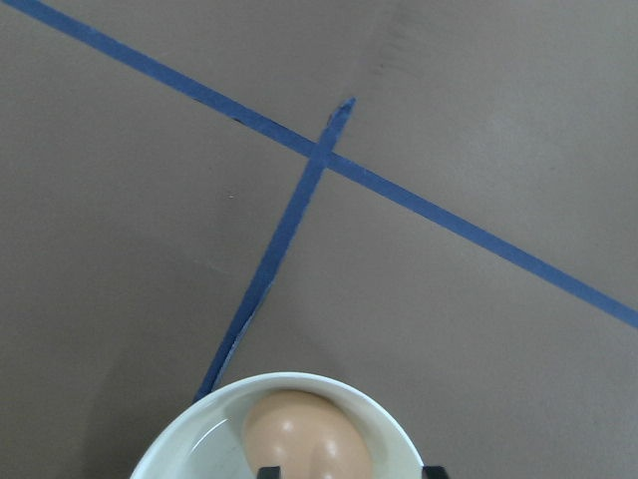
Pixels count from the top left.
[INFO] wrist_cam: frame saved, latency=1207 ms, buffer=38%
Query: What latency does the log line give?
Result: 1207 ms
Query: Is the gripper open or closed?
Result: The gripper is open, with its two dark tips apart.
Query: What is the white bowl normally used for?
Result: A bowl is normally used for holding or serving food.
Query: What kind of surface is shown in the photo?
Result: A flat grey-brown surface with crossing blue lines
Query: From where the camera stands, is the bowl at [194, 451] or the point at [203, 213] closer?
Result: bowl at [194, 451]
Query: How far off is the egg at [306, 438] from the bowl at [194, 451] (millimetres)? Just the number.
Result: 52
